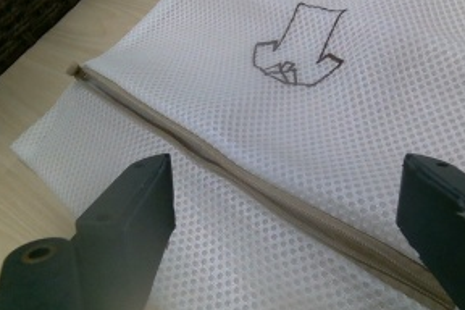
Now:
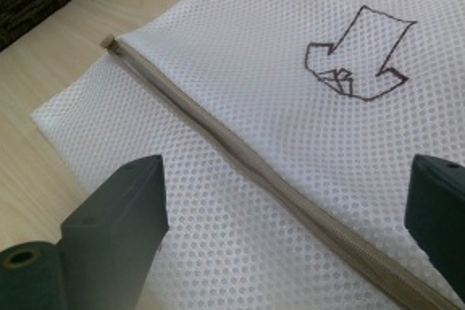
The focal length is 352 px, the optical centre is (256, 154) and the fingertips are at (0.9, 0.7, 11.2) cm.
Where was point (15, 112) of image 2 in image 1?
out of view
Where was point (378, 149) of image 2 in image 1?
[323, 127]
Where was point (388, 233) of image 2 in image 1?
[352, 207]
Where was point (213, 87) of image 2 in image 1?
[170, 94]
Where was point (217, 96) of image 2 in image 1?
[173, 101]
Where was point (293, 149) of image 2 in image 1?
[245, 138]
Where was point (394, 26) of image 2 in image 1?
[328, 16]
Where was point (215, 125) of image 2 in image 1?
[173, 127]
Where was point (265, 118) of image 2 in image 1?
[217, 114]
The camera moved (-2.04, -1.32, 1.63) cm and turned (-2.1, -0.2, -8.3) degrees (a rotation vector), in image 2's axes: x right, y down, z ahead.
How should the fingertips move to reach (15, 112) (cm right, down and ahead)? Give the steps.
Same point in image 1: out of view, so can't triangulate
Depth ≈ 24.5 cm
Right of the camera = (x - centre x) × depth / focal length = (15 - 256) × 24.5 / 352 = -16.8 cm
Down from the camera = (y - centre y) × depth / focal length = (112 - 154) × 24.5 / 352 = -2.9 cm
Offset = (right, down, depth) - fingertips = (-16.8, -2.9, 24.5) - (0.9, 0.7, 11.2) = (-17.7, -3.6, 13.3) cm
Would the fingertips close on that exact spot? no
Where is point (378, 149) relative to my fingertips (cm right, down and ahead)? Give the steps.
Same point in image 1: (323, 127)
Lens distortion: small
Corrected for the turn = (323, 127) rotated by (2.1, 0.2, 8.3) degrees = (329, 124)
Parallax in x = 329 - 378 = -49 px
Pixels from centre = 329 - 256 = 73 px
Depth = (focal length × move right - pixels from centre × move ahead) / parallax = (352 × (-2.04) - 73 × 1.63) / (-49) = (-718.08 - 118.99) / (-49) = -837.07 / (-49) = 17.1 cm
Right of the camera = (x - centre x) × depth / focal length = (378 - 256) × 17.1 / 352 = 5.9 cm
Down from the camera = (y - centre y) × depth / focal length = (149 - 154) × 17.1 / 352 = -0.2 cm
Offset = (right, down, depth) - fingertips = (5.9, -0.2, 17.1) - (0.9, 0.7, 11.2) = (5.0, -0.9, 5.9) cm
Would the fingertips close on that exact spot? no
